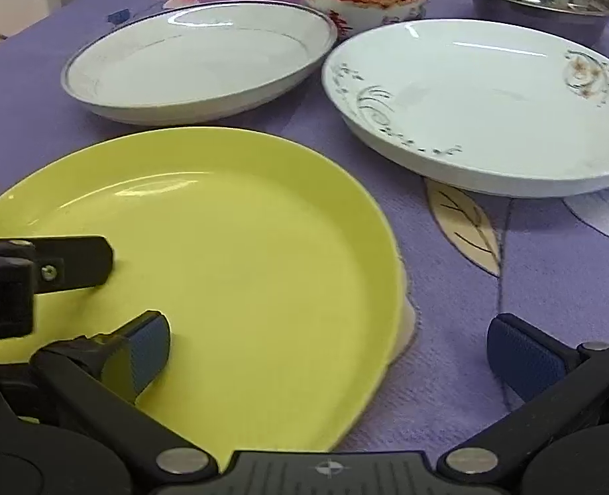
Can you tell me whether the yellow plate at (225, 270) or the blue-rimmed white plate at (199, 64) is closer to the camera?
the yellow plate
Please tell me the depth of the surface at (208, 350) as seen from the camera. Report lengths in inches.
6.1 in
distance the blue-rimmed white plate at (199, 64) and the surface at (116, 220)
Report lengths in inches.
6.3 in
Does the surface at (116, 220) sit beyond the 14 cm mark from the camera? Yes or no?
yes
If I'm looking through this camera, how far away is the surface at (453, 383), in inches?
5.5 in
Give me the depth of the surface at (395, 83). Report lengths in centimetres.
26.5 cm
